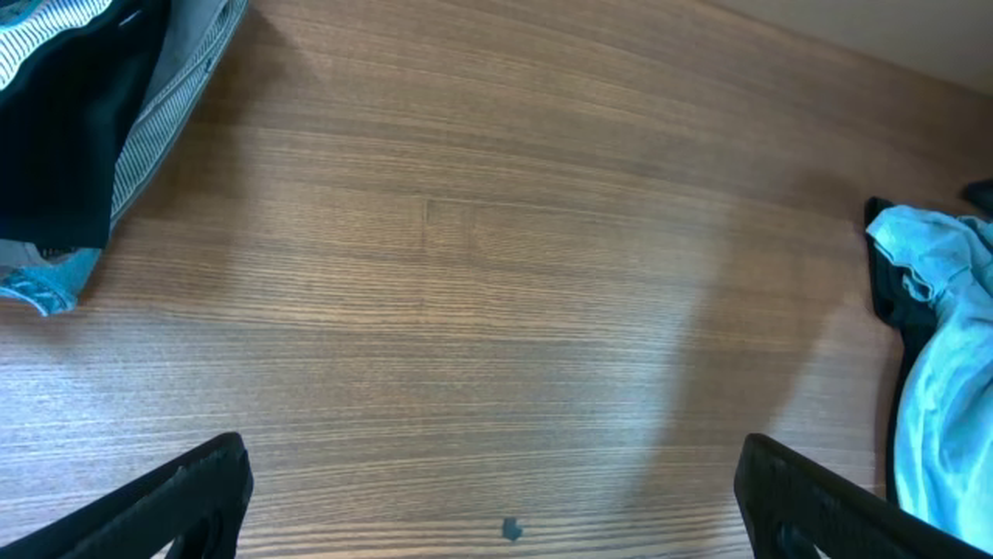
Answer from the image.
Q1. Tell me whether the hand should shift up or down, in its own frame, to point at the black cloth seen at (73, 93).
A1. Up.

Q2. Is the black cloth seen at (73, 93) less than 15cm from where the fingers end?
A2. No.

